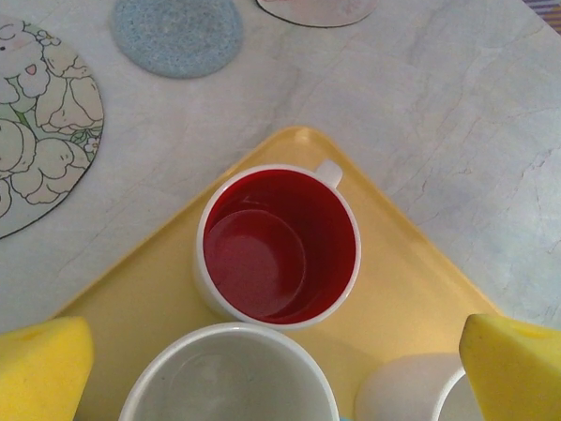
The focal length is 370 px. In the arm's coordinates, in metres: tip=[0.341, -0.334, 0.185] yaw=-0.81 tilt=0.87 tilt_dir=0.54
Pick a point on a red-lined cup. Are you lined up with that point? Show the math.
Red-lined cup: pixel (277, 261)
Spot straight below the gripper: (239, 340)
Error right in the image ≈ 0.039 m
Error up in the image ≈ 0.053 m
Image right, in the arm's axes = (cos(yaw), sin(yaw)) = (cos(-0.81), sin(-0.81)) = (0.689, -0.724)
Image up, in the arm's axes = (-sin(yaw), cos(yaw)) = (0.724, 0.689)
Move = error right × image right + error up × image up = 0.039 × (0.689, -0.724) + 0.053 × (0.724, 0.689) = (0.065, 0.008) m
Target = tip + move = (0.341, -0.334) + (0.065, 0.008) = (0.406, -0.326) m
Length of the move = √(0.065² + 0.008²) = 0.065 m
Lined up (within 0.02 m)? 0.065 ≥ 0.02, so no
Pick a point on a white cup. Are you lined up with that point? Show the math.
White cup: pixel (242, 371)
Spot straight below the gripper: (239, 340)
Error right in the image ≈ 0.017 m
Error up in the image ≈ -0.017 m
Image right, in the arm's axes = (cos(yaw), sin(yaw)) = (cos(-0.81), sin(-0.81)) = (0.689, -0.724)
Image up, in the arm's axes = (-sin(yaw), cos(yaw)) = (0.724, 0.689)
Move = error right × image right + error up × image up = 0.017 × (0.689, -0.724) + (-0.017) × (0.724, 0.689) = (-0.001, -0.024) m
Target = tip + move = (0.341, -0.334) + (-0.001, -0.024) = (0.340, -0.358) m
Length of the move = √((-0.001)² + (-0.024)²) = 0.024 m
Lined up (within 0.02 m)? 0.024 ≥ 0.02, so no
